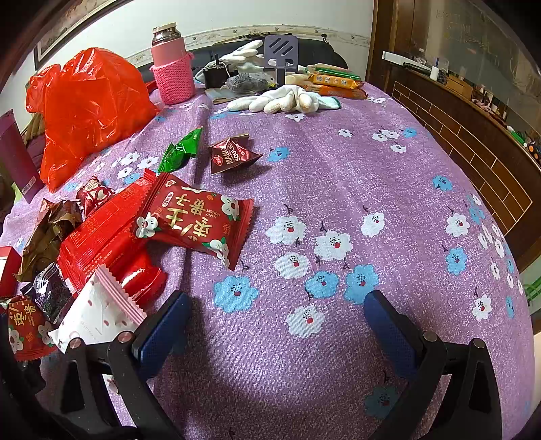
Operator: Please tell me the depth of the green wrapper seen at (180, 150) as seen from the camera. A rough figure will do.
Robot: 173mm
Operator: For this image, determine the depth of the phone stand seen at (280, 54). A rough figure will do.
Robot: 255mm
Operator: Tell me the distance between the camera and the dark red pouch seen at (232, 154). A rough figure will do.
Robot: 168mm
Operator: Depth order question: does the point at (395, 238) come after the point at (396, 308) going away from the camera?
Robot: yes
